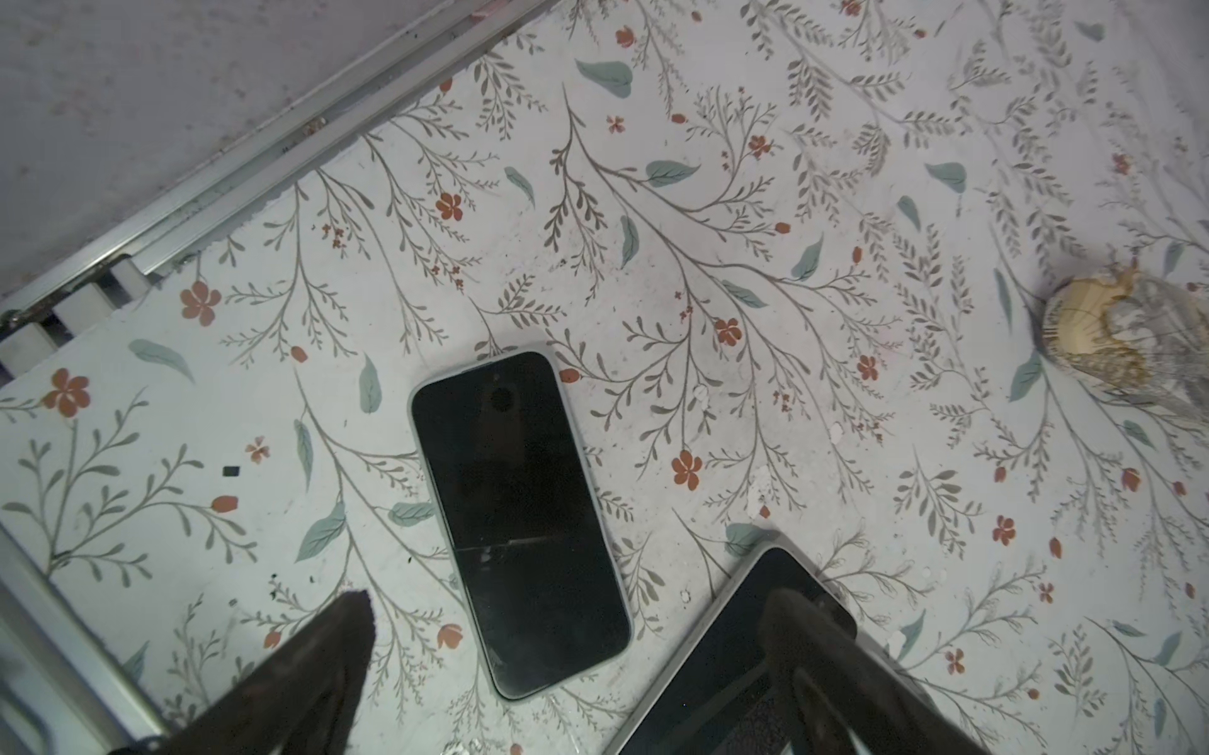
The width of the bare black handset seen at <497, 438> is 70 mm.
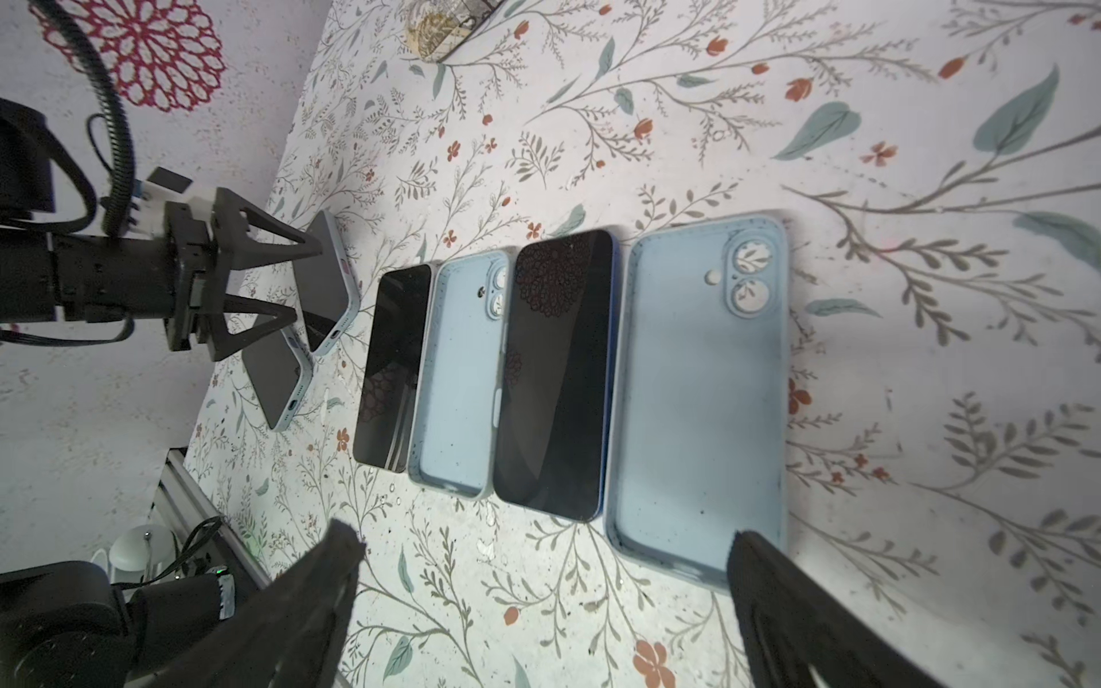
The width of the phone case seen at <701, 368> is 76 mm.
